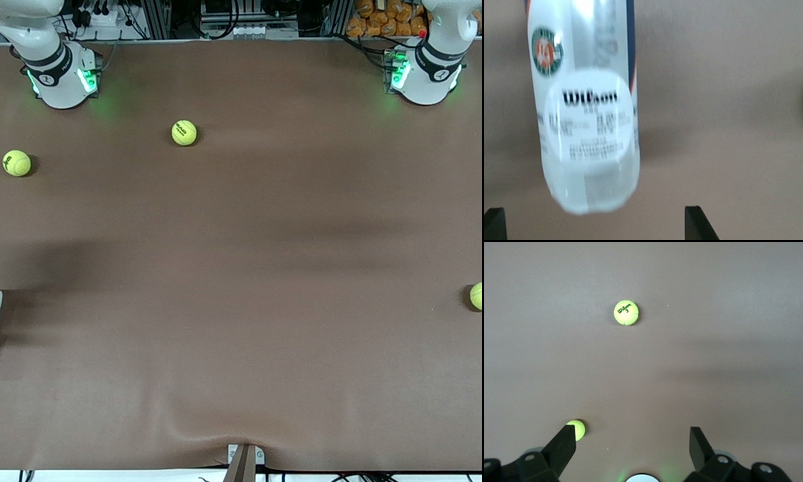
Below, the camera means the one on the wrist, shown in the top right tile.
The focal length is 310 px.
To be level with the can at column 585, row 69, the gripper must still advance 1.2 inches.
